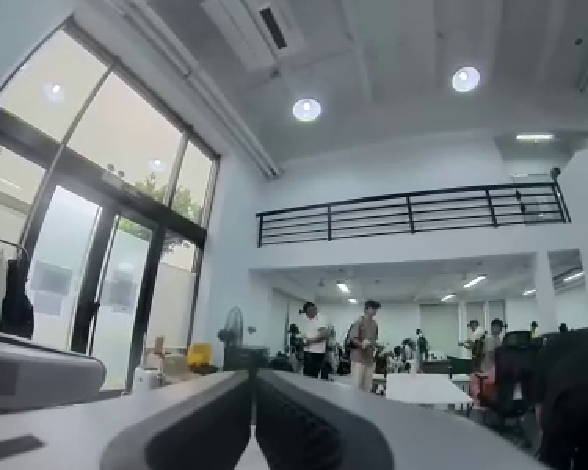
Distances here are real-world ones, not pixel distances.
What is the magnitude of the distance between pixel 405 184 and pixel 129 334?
5.16m

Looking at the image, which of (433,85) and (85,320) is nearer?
(85,320)

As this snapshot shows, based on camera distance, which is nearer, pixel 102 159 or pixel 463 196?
pixel 102 159

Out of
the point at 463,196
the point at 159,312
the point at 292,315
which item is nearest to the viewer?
the point at 159,312

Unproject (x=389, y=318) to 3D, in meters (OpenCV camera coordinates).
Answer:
(2.975, 2.502, 6.859)

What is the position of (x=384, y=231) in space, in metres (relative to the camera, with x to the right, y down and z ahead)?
(1.629, -0.081, 4.193)

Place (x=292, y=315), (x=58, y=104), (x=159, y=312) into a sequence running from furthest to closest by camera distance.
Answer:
(x=292, y=315) → (x=159, y=312) → (x=58, y=104)

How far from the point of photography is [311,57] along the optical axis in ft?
13.07

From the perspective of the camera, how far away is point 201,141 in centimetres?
415.8

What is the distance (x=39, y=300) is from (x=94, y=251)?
815 millimetres

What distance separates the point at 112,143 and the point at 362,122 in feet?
16.13

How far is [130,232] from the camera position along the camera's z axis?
261.4 centimetres

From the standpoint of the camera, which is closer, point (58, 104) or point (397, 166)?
point (58, 104)

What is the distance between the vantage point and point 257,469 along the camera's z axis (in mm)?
525

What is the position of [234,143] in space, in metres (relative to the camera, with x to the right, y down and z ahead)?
(-1.158, -1.873, 4.530)

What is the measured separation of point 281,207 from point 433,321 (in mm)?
5817

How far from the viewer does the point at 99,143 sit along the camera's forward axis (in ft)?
7.35

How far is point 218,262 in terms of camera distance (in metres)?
3.84

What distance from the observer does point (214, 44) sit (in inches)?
141.21

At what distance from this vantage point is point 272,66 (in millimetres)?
4135

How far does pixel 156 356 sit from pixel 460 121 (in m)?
6.74

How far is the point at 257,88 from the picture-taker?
456.6 cm

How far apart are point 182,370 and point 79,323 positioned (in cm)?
146.3
